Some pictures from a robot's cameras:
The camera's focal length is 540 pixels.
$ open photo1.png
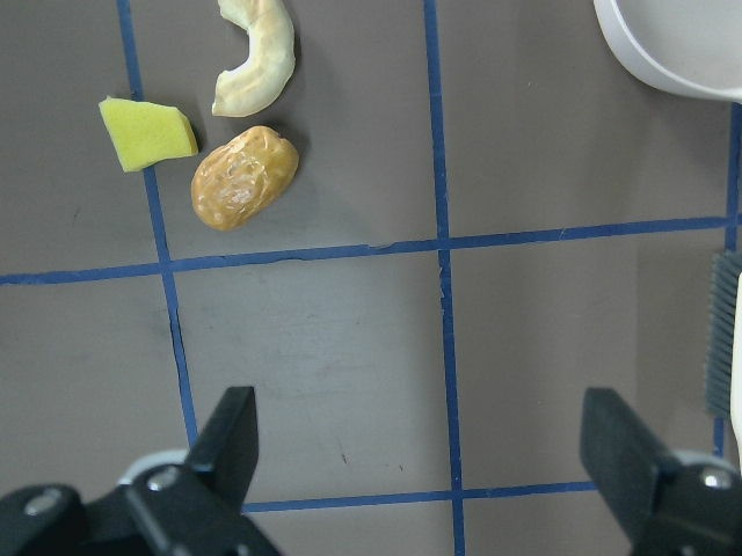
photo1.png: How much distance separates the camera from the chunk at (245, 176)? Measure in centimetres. 39.8
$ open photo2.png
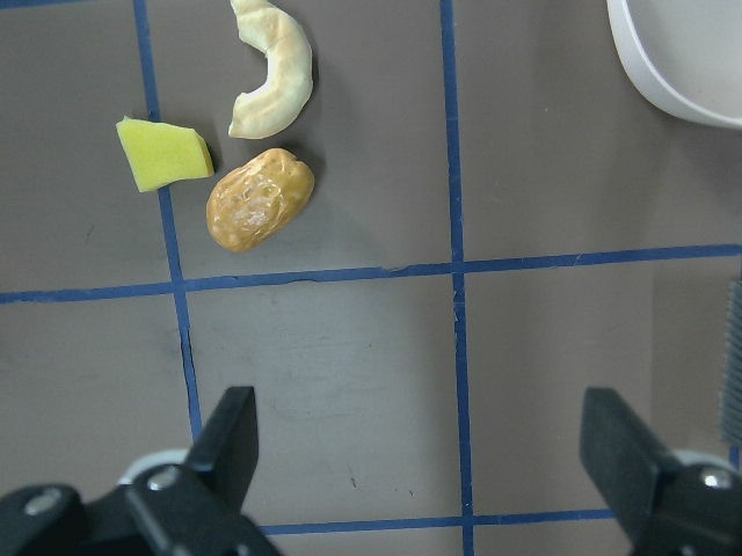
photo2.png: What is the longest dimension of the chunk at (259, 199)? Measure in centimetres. 9.1
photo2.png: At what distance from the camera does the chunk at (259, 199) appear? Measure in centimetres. 39.8
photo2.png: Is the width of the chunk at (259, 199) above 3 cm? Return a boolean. true
